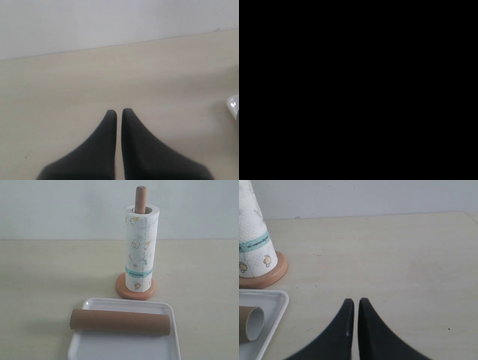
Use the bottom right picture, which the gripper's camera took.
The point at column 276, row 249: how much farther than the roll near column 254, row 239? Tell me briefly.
Around 158 millimetres deeper.
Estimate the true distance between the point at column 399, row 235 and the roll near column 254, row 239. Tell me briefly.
Best guess: 366 millimetres.
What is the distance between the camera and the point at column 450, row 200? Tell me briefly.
623 millimetres from the camera.
